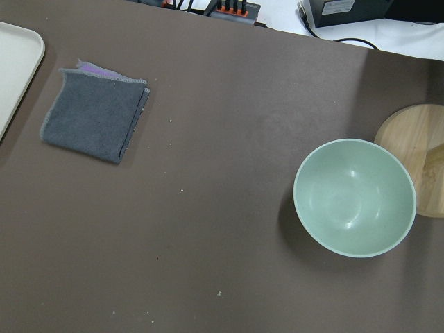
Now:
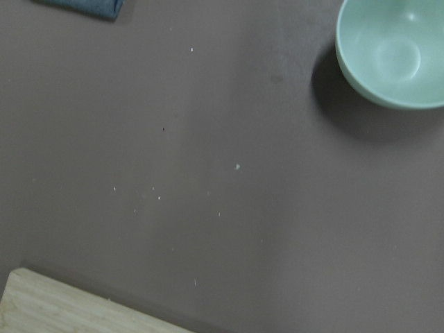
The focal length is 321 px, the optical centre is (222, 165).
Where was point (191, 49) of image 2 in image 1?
[182, 190]
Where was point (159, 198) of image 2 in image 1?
[152, 321]
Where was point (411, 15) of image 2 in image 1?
[352, 171]
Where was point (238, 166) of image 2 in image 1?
[220, 292]
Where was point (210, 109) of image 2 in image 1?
[196, 241]
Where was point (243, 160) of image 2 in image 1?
[224, 287]
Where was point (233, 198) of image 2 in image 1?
[216, 320]
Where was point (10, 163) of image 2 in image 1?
[21, 287]
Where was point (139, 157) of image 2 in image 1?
[136, 283]
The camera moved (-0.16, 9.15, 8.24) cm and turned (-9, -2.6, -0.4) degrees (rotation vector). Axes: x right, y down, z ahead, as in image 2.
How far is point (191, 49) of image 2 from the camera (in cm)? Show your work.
Same point in image 1: (182, 190)
Lens distortion: small
Corrected for the turn = (182, 190) rotated by (9, 2.6, 0.4) degrees = (197, 139)
Shift in y = 139 - 49 = 90 px
Pixels from centre = 139 - 165 = -26 px
Depth = (focal length × move down - pixels from centre × move ahead) / shift = (321 × 9.15 - (-26) × 8.24) / 90 = (2937.15 - (-214.24)) / 90 = 3151.39 / 90 = 35.0 cm
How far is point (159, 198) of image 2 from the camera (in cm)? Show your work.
Same point in image 1: (152, 321)
Lens distortion: small
Corrected for the turn = (152, 321) rotated by (9, 2.6, 0.4) degrees = (170, 261)
Shift in y = 261 - 198 = 63 px
Pixels from centre = 261 - 165 = 96 px
Depth = (focal length × move down - pixels from centre × move ahead) / shift = (321 × 9.15 - 96 × 8.24) / 63 = (2937.15 - 791.04) / 63 = 2146.11 / 63 = 34.1 cm
